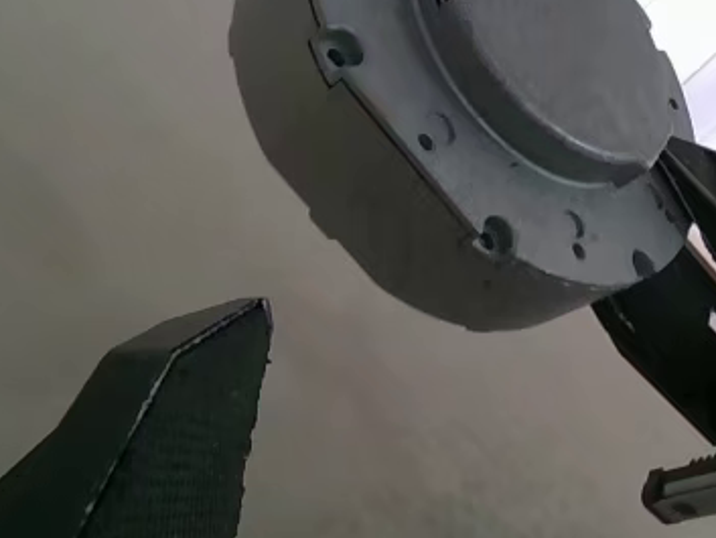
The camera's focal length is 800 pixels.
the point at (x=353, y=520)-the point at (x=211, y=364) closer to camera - the point at (x=211, y=364)
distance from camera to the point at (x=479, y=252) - 0.11 metres
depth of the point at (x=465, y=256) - 0.11 metres
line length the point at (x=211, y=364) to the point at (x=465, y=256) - 0.04 metres
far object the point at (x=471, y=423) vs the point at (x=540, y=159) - the point at (x=471, y=423)
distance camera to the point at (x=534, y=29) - 0.12 metres
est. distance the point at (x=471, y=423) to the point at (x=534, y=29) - 0.22 metres
